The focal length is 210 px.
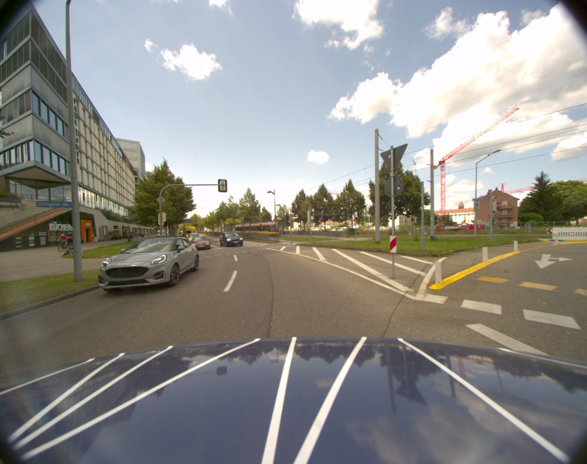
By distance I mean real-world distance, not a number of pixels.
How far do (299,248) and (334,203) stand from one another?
32.1m

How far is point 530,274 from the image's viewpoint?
6044mm

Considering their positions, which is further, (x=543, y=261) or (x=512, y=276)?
(x=543, y=261)

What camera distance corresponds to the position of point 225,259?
1287cm

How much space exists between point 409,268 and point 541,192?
9816 centimetres

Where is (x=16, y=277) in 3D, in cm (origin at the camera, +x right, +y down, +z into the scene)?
(-1226, 190, 909)

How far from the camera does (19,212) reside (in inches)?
965

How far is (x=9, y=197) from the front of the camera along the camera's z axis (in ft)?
84.1

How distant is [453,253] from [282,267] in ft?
28.0

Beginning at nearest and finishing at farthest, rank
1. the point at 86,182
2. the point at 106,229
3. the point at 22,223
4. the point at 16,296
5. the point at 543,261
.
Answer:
the point at 16,296
the point at 543,261
the point at 22,223
the point at 86,182
the point at 106,229

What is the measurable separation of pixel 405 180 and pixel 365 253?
28365mm

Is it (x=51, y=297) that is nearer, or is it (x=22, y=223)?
(x=51, y=297)

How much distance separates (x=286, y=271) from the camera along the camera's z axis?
841 cm

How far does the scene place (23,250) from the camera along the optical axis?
2202 cm

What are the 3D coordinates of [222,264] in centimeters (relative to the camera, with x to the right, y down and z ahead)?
(-390, 162, 1115)

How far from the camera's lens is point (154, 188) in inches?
1042

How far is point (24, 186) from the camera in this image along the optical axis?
99.7 feet

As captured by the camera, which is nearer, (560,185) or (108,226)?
(108,226)

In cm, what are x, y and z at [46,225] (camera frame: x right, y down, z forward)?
(-3138, -110, 2606)

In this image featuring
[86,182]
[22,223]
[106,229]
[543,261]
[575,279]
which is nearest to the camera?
[575,279]

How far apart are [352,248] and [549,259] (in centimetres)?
840

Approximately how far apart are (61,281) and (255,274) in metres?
7.68

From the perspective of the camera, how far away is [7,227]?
68.2ft
